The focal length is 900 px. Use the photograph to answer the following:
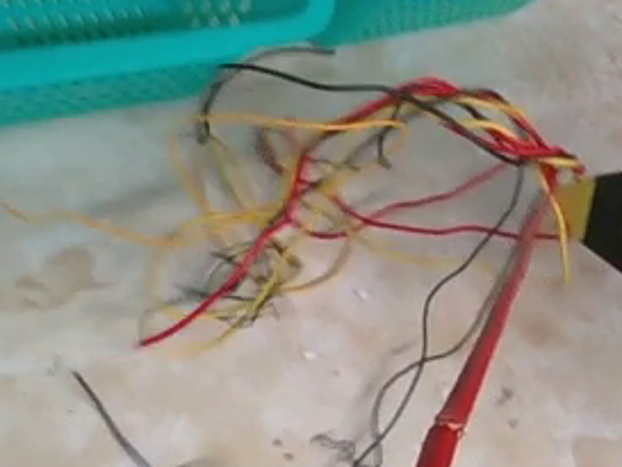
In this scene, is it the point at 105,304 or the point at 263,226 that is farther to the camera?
the point at 263,226

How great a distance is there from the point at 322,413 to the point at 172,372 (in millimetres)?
78

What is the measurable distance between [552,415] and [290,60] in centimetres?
26.8

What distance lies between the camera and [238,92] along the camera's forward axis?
0.535 m

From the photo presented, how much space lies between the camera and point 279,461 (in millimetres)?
439

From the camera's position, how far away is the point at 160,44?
1.294 feet

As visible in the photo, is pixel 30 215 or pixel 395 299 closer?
pixel 30 215

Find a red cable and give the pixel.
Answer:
(477, 349)

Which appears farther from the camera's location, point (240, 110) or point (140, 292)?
point (240, 110)

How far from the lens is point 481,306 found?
1.733 ft

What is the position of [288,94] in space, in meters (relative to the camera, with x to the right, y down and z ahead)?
(-0.013, -0.085, 0.548)

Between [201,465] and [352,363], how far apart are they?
9.8 centimetres

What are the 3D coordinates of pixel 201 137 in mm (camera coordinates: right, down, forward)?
(-60, -54, 509)

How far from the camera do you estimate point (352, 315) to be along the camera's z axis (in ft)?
1.617

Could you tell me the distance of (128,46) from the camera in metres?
0.387

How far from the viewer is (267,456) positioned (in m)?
0.438

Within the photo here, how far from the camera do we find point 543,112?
63.2 cm

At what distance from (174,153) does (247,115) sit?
52mm
